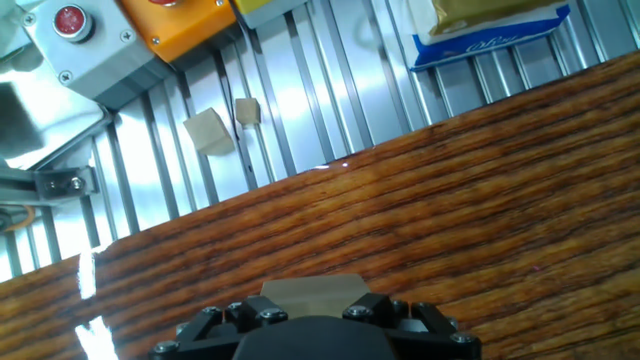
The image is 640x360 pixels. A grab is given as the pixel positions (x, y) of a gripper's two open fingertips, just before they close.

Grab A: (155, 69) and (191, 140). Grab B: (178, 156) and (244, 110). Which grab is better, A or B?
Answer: B

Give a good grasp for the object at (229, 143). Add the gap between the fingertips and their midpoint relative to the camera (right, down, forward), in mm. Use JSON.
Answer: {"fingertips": [[188, 149], [237, 123]], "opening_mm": 53, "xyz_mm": [-107, -38, 436]}

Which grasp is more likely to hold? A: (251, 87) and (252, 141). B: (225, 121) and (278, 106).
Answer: A

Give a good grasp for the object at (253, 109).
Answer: [[242, 87], [257, 140]]

